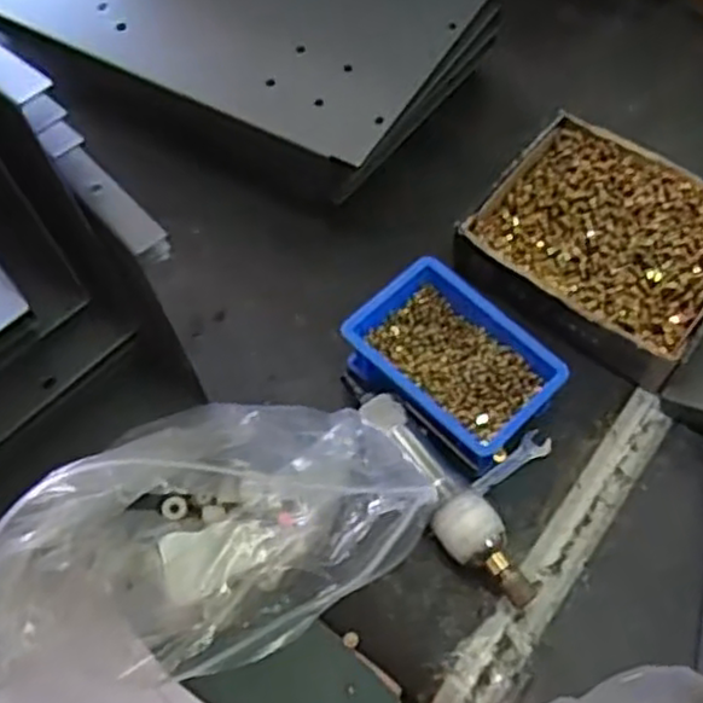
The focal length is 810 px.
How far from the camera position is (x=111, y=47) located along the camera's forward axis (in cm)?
74.6

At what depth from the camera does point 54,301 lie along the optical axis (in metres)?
0.506

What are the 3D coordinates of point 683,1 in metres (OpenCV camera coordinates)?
(0.367, -0.384, 0.886)

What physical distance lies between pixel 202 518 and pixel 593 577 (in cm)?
28.0

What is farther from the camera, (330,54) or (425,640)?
(330,54)

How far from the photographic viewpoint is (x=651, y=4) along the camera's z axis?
0.899m

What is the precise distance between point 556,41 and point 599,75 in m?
0.060

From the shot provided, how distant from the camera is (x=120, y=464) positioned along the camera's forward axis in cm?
43.2

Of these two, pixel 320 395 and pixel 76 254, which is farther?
pixel 320 395

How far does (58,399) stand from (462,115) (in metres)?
0.477

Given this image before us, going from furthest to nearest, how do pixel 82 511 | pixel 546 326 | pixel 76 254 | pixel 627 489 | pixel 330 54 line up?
pixel 330 54 > pixel 546 326 > pixel 627 489 > pixel 76 254 > pixel 82 511

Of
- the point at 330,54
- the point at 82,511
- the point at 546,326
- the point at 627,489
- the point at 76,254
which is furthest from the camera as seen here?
the point at 330,54

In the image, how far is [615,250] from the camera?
2.258 ft

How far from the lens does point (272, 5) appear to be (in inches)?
30.13

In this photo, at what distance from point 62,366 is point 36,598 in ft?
0.482

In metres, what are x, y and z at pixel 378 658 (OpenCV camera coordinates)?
(0.020, 0.211, 0.546)

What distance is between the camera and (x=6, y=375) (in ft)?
1.644

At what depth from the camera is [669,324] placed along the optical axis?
2.118 feet

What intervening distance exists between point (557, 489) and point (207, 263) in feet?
1.147

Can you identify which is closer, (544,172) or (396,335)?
(396,335)

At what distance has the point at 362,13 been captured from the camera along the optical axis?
2.470 ft

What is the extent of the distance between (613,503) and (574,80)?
1.551 ft

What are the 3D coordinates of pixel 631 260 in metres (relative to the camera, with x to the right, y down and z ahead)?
(0.242, -0.078, 0.683)
